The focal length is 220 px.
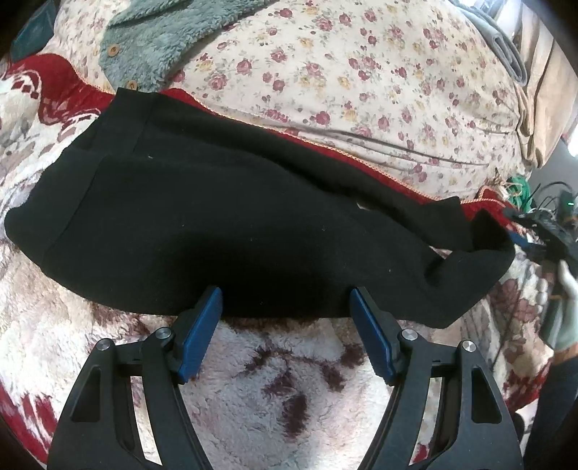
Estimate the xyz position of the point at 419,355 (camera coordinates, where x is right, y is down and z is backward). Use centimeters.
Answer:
(4.8, 4.2, -6.1)

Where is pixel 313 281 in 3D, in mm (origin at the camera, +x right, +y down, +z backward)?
(16, 27, -131)

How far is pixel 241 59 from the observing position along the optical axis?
0.278 m

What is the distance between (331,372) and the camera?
0.390 ft

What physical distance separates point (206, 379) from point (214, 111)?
37.0cm

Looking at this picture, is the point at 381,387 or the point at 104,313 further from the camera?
the point at 381,387

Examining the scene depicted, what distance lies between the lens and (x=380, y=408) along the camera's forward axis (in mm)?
112

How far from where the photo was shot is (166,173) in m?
0.137

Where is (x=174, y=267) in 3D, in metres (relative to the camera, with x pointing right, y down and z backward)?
(-0.062, 0.017, -0.112)

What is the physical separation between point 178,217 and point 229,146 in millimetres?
107

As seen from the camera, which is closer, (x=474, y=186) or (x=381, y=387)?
(x=381, y=387)

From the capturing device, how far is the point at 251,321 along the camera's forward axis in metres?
0.124

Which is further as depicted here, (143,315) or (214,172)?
(214,172)

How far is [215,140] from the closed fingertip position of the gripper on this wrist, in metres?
0.162

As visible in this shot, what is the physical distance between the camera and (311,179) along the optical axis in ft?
0.712

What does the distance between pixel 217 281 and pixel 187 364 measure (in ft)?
0.190

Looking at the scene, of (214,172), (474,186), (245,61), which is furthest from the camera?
(474,186)

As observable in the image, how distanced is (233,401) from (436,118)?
564mm

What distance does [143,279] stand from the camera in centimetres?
10.4

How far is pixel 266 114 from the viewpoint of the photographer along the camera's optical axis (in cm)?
32.8

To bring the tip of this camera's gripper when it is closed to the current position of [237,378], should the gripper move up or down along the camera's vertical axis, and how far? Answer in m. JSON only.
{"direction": "down", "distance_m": 0.042}

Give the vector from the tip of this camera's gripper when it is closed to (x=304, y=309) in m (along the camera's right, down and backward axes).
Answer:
(0.012, 0.010, -0.002)

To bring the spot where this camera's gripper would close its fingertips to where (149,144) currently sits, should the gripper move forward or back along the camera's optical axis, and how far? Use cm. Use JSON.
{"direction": "forward", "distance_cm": 4.6}

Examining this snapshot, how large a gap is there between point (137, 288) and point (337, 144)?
0.369 metres

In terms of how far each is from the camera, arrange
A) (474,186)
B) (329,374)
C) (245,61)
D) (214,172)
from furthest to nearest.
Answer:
1. (474,186)
2. (245,61)
3. (214,172)
4. (329,374)

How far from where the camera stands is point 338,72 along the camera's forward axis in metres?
0.303

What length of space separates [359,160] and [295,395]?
1.246 feet
